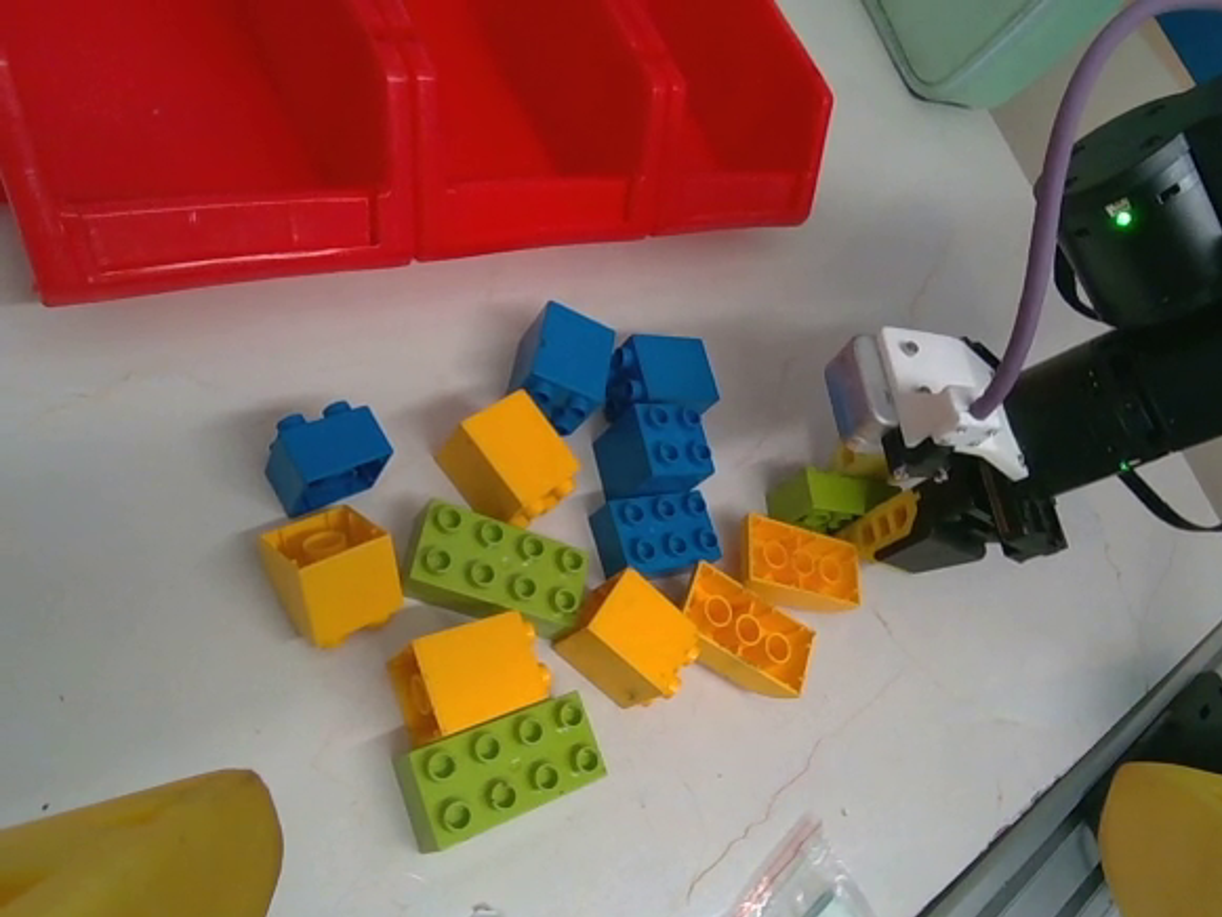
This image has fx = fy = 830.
Input: If the yellow lego at (329, 562) were slid straight up to the top edge of the photo, would it still be in the left half?
Output: yes
Input: Seen through the back of a slide of this image, which side holds the yellow lego at (329, 562), left or right?
Output: right
